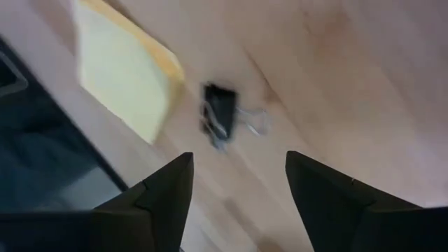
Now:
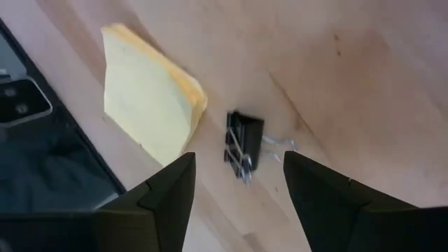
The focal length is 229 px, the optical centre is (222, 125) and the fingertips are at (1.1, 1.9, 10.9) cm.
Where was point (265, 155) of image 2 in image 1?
[239, 125]
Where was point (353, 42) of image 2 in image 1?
[320, 19]
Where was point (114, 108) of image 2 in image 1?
[91, 82]
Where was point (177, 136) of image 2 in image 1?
[154, 109]
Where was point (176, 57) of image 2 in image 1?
[152, 30]
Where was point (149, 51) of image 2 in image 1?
[123, 22]
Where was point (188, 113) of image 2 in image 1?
[165, 86]
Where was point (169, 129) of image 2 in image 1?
[147, 102]
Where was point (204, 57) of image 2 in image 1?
[180, 31]
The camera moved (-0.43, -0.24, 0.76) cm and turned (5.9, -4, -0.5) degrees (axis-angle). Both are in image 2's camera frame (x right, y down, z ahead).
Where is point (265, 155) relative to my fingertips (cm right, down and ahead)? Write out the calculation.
In image 1: (239, 125)
Lens distortion: small
With the camera's turn undone = (239, 125) rotated by (-5.9, 4, 0.5) degrees = (255, 149)
Disparity in x = 255 - 265 = -10 px
Pixels from centre = 255 - 222 = 33 px
Depth = (focal length · move right - pixels from centre · move ahead) / disparity = (229 · (-0.43) - 33 · 0.76) / (-10) = (-98.47 - 25.08) / (-10) = -123.55 / (-10) = 12.4 cm
Right of the camera = (x - centre x) · depth / focal length = (265 - 222) · 12.4 / 229 = 2.3 cm
Down from the camera = (y - centre y) · depth / focal length = (155 - 125) · 12.4 / 229 = 1.6 cm
Offset = (right, down, depth) - fingertips = (2.3, 1.6, 12.4) - (1.1, 1.9, 10.9) = (1.2, -0.3, 1.5) cm
If I closed now, would that point be between the fingertips? maybe
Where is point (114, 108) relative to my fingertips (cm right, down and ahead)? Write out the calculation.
In image 1: (91, 82)
Lens distortion: small
With the camera's turn undone = (91, 82) rotated by (-5.9, 4, 0.5) degrees = (113, 106)
Disparity in y = 106 - 108 = -2 px, too small to triangulate
Depth ≈ 17.2 cm
Right of the camera = (x - centre x) · depth / focal length = (114 - 222) · 17.2 / 229 = -8.1 cm
Down from the camera = (y - centre y) · depth / focal length = (108 - 125) · 17.2 / 229 = -1.3 cm
Offset = (right, down, depth) - fingertips = (-8.1, -1.3, 17.2) - (1.1, 1.9, 10.9) = (-9.2, -3.2, 6.3) cm
If I closed now, would that point be between the fingertips? no
